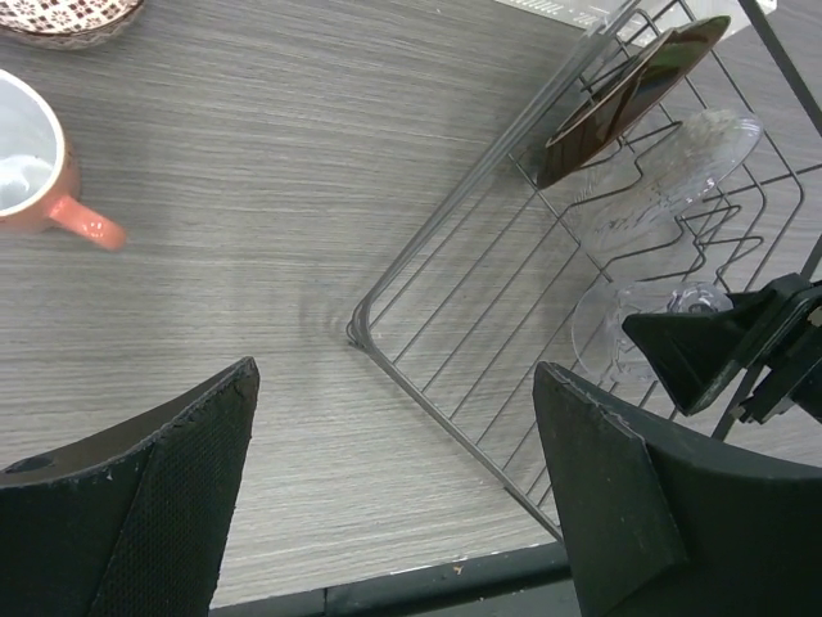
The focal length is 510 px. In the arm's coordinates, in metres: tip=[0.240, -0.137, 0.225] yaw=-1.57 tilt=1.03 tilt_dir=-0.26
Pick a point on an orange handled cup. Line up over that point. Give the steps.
Orange handled cup: pixel (39, 163)
Spot straight below the gripper: (283, 365)
Error right in the image ≈ -0.144 m
Error up in the image ≈ 0.117 m
Image right, in the arm's axes = (cos(yaw), sin(yaw)) = (cos(-1.57), sin(-1.57)) = (0.001, -1.000)
Image up, in the arm's axes = (-sin(yaw), cos(yaw)) = (1.000, 0.001)
Move = error right × image right + error up × image up = -0.144 × (0.001, -1.000) + 0.117 × (1.000, 0.001) = (0.117, 0.144) m
Target = tip + move = (0.240, -0.137) + (0.117, 0.144) = (0.357, 0.007) m
Length of the move = √(0.117² + 0.144²) = 0.186 m
Already lined up (within 0.02 m)? 0.186 ≥ 0.02, so no
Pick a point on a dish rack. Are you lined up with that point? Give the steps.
Dish rack: pixel (475, 302)
Spot straight below the gripper: (283, 365)
Error right in the image ≈ 0.148 m
Error up in the image ≈ 0.048 m
Image right, in the arm's axes = (cos(yaw), sin(yaw)) = (cos(-1.57), sin(-1.57)) = (0.001, -1.000)
Image up, in the arm's axes = (-sin(yaw), cos(yaw)) = (1.000, 0.001)
Move = error right × image right + error up × image up = 0.148 × (0.001, -1.000) + 0.048 × (1.000, 0.001) = (0.048, -0.148) m
Target = tip + move = (0.240, -0.137) + (0.048, -0.148) = (0.288, -0.285) m
Length of the move = √(0.048² + (-0.148)²) = 0.156 m
Lined up (within 0.02 m)? 0.156 ≥ 0.02, so no
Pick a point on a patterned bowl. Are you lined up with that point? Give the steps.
Patterned bowl: pixel (41, 22)
Spot straight below the gripper: (283, 365)
Error right in the image ≈ -0.144 m
Error up in the image ≈ 0.196 m
Image right, in the arm's axes = (cos(yaw), sin(yaw)) = (cos(-1.57), sin(-1.57)) = (0.001, -1.000)
Image up, in the arm's axes = (-sin(yaw), cos(yaw)) = (1.000, 0.001)
Move = error right × image right + error up × image up = -0.144 × (0.001, -1.000) + 0.196 × (1.000, 0.001) = (0.196, 0.144) m
Target = tip + move = (0.240, -0.137) + (0.196, 0.144) = (0.436, 0.007) m
Length of the move = √(0.196² + 0.144²) = 0.243 m
Lined up (within 0.02 m)? 0.243 ≥ 0.02, so no
